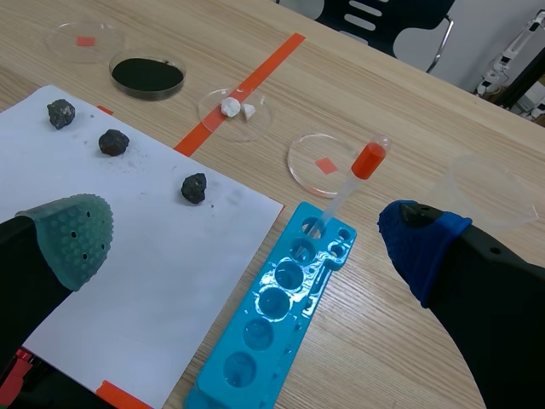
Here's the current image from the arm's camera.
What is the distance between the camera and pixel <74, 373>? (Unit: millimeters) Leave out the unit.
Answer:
229
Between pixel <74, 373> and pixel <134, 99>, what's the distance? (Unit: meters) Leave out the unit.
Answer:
0.285
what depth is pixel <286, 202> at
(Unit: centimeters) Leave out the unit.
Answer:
34.6
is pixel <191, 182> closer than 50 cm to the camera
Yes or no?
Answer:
Yes
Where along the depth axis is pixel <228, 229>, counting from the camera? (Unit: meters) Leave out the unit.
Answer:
0.315
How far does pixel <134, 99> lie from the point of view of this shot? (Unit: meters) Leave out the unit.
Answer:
0.383
